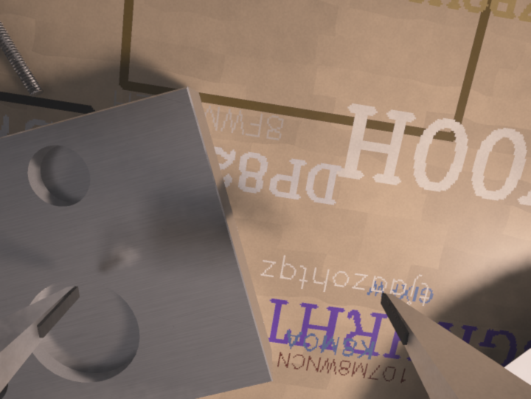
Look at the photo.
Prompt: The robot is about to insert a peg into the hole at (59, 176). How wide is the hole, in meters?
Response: 0.022

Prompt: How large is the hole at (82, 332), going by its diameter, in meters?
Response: 0.044

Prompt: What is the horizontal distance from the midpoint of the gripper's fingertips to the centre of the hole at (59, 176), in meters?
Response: 0.072

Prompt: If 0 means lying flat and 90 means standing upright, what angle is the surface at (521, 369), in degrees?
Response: 19

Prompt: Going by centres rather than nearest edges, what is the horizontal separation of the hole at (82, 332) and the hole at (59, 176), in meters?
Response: 0.061

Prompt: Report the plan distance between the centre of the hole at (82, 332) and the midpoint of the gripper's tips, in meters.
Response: 0.062

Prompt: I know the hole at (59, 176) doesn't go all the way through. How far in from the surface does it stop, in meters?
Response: 0.007

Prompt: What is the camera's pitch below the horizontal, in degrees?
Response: 78

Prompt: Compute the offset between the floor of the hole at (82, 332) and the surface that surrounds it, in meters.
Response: 0.005

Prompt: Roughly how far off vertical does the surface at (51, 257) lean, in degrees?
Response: 90

